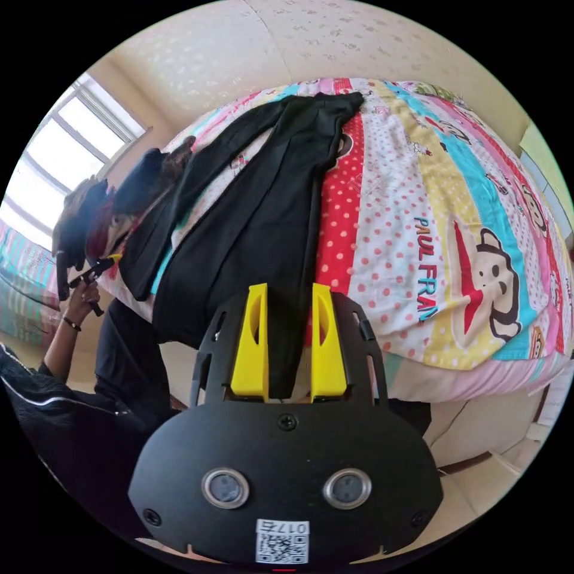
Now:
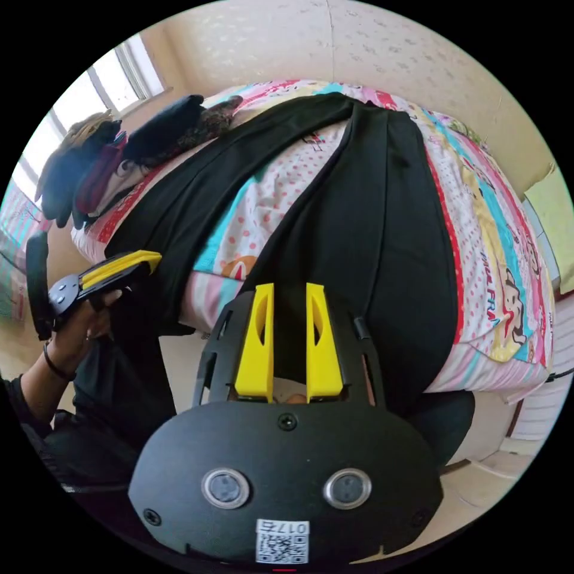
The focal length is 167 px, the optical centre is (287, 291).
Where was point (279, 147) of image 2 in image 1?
[205, 179]
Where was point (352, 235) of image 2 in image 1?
[227, 247]
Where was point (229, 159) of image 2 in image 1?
[174, 202]
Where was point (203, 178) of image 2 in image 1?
[159, 222]
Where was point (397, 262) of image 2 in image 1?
[258, 261]
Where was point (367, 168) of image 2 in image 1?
[269, 171]
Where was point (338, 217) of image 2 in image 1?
[222, 234]
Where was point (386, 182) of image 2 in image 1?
[281, 179]
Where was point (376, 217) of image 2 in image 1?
[253, 222]
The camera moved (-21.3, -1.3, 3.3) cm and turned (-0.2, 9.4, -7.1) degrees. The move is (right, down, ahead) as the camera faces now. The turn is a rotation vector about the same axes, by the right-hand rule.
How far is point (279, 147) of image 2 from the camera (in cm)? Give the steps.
Same point in image 1: (205, 179)
Lens distortion: too large to triangulate
Depth by eye ≈ 27.9 cm
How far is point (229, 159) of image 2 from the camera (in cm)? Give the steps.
Same point in image 1: (174, 202)
Lens distortion: too large to triangulate
Depth by eye ≈ 27.4 cm
